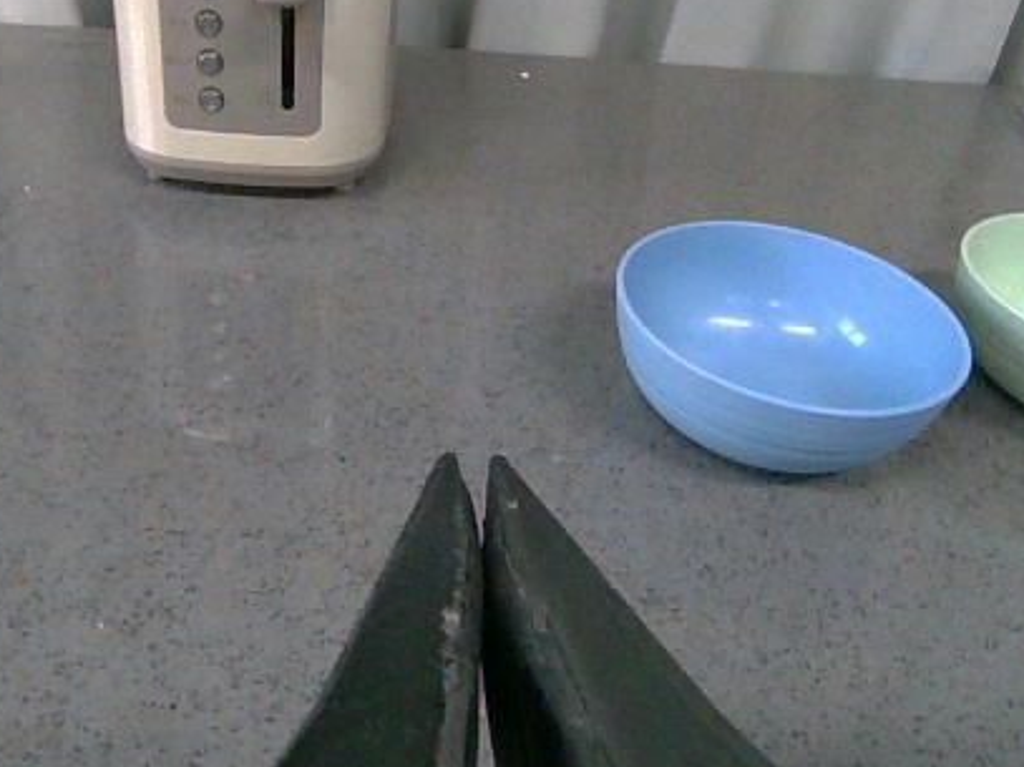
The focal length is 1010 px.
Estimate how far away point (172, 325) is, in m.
0.46
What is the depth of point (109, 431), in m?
0.40
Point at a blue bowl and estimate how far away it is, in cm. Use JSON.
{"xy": [791, 343], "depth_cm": 44.2}
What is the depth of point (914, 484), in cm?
38.5
